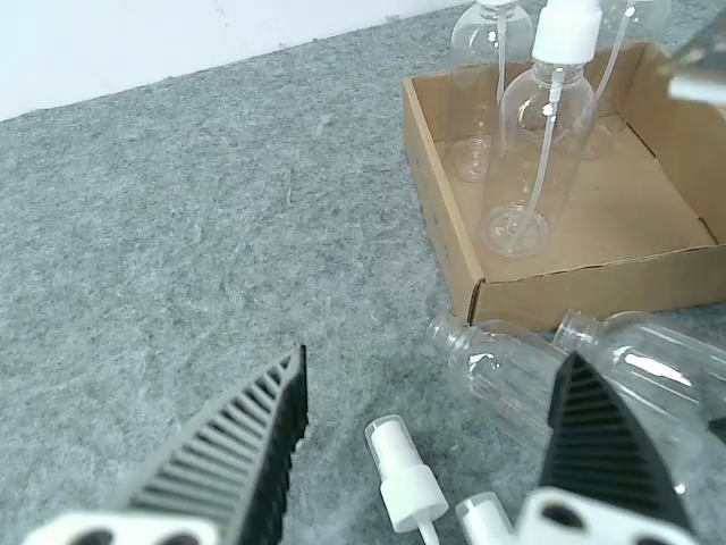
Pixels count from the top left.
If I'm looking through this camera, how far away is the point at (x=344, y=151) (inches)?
13.5 in.

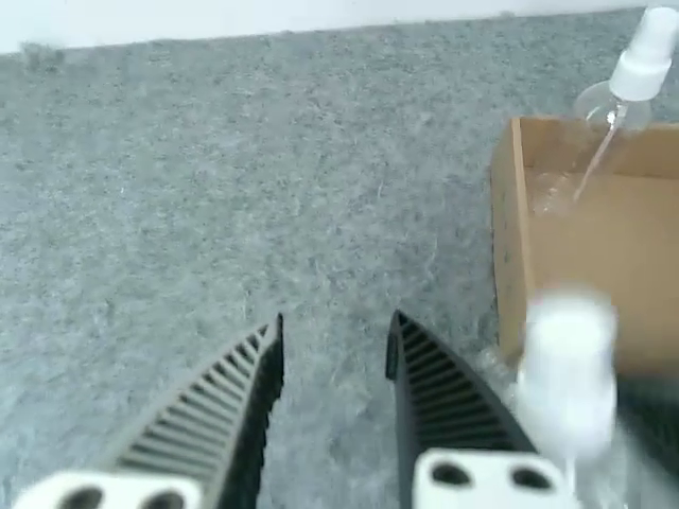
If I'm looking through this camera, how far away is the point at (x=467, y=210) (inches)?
13.1 in.

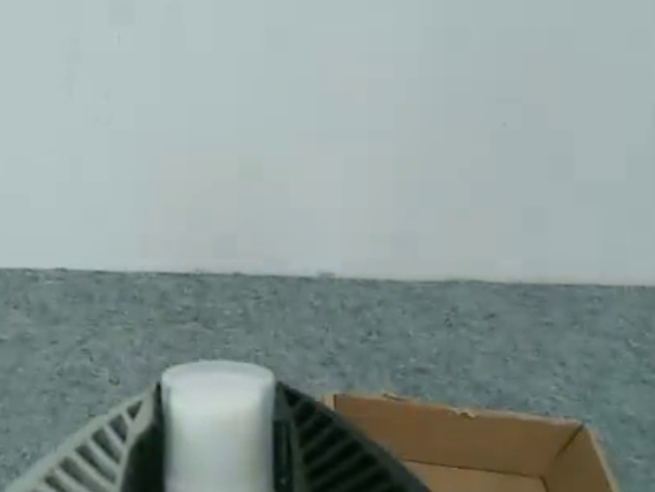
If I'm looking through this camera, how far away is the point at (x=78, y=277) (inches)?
19.3 in.

